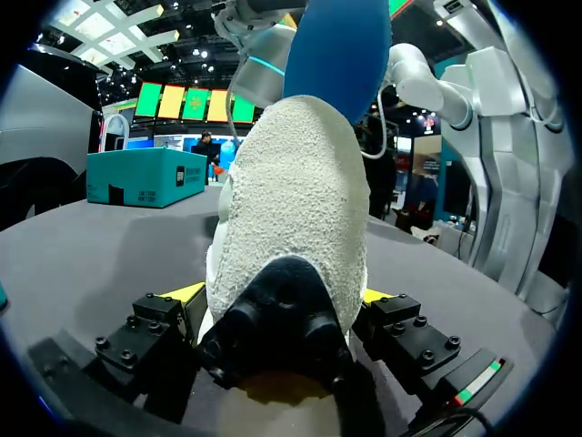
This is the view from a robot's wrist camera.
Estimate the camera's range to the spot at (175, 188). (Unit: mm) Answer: 446 mm
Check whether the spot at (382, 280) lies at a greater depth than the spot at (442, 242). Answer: no
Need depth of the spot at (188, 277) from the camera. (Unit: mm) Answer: 158 mm
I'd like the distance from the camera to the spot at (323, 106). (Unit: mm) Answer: 77 mm
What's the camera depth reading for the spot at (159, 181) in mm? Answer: 364 mm
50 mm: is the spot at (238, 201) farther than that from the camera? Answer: yes
